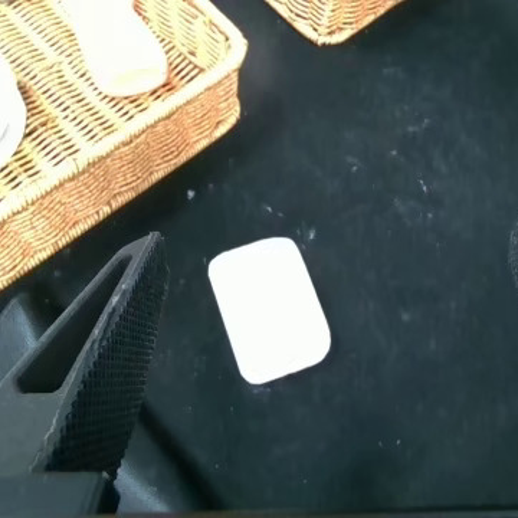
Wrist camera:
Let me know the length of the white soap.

~8.4cm

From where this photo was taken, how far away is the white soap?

~28.6cm

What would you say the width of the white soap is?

~5.9cm

